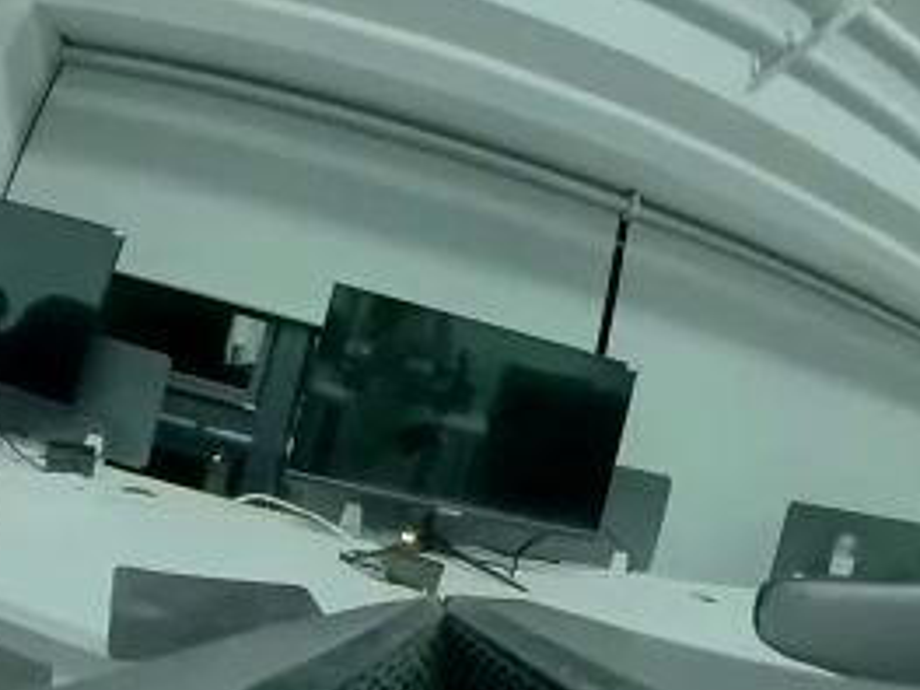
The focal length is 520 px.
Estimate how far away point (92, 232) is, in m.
0.869
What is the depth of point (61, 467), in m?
0.810
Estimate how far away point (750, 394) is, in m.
1.478
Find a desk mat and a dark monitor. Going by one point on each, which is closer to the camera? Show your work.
Desk mat: at (218, 607), depth ≈ 56.0 cm
Dark monitor: at (473, 411), depth ≈ 93.0 cm
Depths: 56.0 < 93.0
Answer: desk mat
